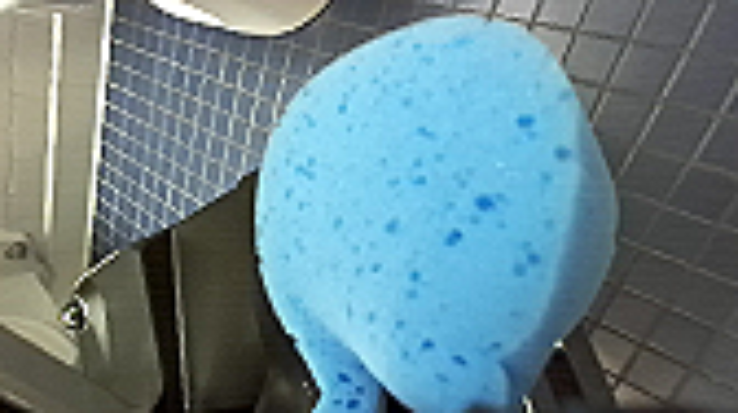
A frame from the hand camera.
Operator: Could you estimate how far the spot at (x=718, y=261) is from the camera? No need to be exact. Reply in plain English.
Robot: The distance from the camera to the spot at (x=718, y=261) is 0.41 metres.
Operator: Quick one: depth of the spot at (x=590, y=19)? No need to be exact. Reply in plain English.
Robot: The depth of the spot at (x=590, y=19) is 0.43 metres.
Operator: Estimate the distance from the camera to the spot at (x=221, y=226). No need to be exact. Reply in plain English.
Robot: The estimated depth of the spot at (x=221, y=226) from the camera is 0.45 metres.
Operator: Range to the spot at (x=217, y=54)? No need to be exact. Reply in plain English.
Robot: Measured from the camera, the spot at (x=217, y=54) is 0.74 metres away.
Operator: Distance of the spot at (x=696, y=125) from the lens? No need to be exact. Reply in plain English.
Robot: Looking through the camera, the spot at (x=696, y=125) is about 0.40 metres away.
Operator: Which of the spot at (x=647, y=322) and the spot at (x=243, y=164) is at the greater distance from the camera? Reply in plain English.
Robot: Of the spot at (x=647, y=322) and the spot at (x=243, y=164), the more distant from the viewpoint is the spot at (x=243, y=164).
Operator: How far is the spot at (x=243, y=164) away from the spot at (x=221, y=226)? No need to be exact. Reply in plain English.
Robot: Taking depth into account, the spot at (x=243, y=164) and the spot at (x=221, y=226) are 0.32 metres apart.
